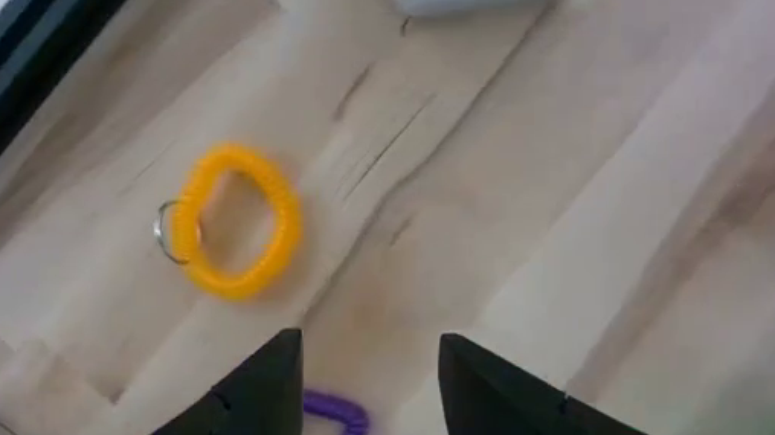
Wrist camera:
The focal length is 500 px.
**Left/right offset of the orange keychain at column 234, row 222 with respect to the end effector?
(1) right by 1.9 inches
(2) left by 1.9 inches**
2

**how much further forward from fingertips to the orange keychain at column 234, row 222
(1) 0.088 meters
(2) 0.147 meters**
1

